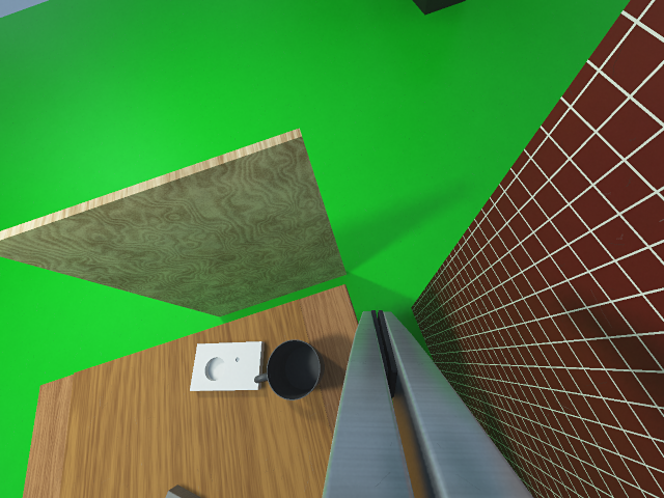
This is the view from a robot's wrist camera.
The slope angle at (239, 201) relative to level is 90 deg.
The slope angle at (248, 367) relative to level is 0 deg.
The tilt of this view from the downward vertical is 24 deg.
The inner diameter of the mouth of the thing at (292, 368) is 2.9 inches.
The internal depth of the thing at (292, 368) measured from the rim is 2.5 inches.
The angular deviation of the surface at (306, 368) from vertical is 90 deg.
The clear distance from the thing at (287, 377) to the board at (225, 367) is 0.6 inches.
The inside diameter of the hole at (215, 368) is 1.4 inches.
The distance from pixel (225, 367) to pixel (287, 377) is 4.1 inches.
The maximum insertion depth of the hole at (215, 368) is 0.4 inches.
